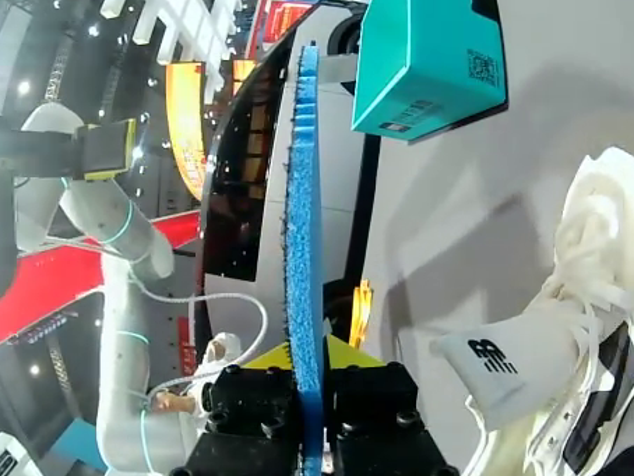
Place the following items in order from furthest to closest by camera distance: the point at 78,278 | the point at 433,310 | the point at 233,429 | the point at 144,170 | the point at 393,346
the point at 144,170, the point at 78,278, the point at 393,346, the point at 433,310, the point at 233,429

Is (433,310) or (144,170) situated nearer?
(433,310)

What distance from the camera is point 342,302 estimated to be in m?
2.589

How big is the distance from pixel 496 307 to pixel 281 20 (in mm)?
7097

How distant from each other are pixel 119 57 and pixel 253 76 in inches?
174.93

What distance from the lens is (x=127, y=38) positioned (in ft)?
13.573

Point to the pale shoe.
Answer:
(587, 302)

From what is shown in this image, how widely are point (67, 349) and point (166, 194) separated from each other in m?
4.059

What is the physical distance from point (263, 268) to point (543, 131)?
2.538 m

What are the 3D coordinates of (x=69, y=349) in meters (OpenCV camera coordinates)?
(-4.792, 2.216, 3.936)

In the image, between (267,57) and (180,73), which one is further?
(180,73)

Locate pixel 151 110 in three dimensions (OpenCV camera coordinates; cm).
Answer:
(-372.4, -285.7, 548.3)

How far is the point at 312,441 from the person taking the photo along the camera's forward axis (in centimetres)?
8.1

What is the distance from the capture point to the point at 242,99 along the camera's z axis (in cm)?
238.9

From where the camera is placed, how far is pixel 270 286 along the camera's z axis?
265.6cm

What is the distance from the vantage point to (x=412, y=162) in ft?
2.040

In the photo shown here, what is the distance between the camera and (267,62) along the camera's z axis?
7.612 ft

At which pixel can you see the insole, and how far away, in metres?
[303, 260], 0.077 metres

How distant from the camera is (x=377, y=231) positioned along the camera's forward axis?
0.858m
